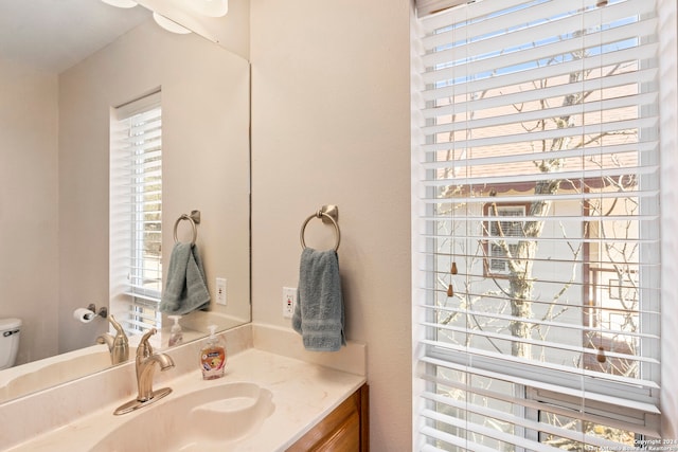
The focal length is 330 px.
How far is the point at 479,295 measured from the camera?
3.18 feet

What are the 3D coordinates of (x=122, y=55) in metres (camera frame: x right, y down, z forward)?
(-0.67, -0.52, 1.01)

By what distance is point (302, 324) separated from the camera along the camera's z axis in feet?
3.50

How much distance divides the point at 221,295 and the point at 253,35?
1061 millimetres

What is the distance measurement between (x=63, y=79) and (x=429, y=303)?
48.3 inches

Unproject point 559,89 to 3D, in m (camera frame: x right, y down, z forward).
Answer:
(0.57, -0.35, 0.85)

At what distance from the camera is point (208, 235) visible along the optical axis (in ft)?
4.20

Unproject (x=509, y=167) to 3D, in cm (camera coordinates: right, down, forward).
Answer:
(48, -17, 94)

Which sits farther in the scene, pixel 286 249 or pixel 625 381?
pixel 286 249

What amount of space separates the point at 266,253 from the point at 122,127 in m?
0.63

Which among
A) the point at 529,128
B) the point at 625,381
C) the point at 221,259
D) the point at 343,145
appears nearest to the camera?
the point at 625,381

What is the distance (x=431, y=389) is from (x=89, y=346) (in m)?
1.02

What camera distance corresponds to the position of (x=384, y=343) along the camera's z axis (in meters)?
1.04

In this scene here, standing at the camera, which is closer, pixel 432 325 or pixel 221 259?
pixel 432 325

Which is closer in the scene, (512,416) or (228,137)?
(512,416)

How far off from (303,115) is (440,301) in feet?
2.62

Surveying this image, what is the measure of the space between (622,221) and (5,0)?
1.59 meters

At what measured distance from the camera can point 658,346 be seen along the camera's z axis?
80 centimetres

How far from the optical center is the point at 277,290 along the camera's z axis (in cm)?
127

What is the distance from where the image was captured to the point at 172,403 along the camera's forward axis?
3.04ft

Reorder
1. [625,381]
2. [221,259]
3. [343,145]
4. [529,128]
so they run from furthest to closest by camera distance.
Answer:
[221,259]
[343,145]
[529,128]
[625,381]

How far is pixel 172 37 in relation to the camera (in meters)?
1.13

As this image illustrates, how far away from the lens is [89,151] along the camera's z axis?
0.92 metres
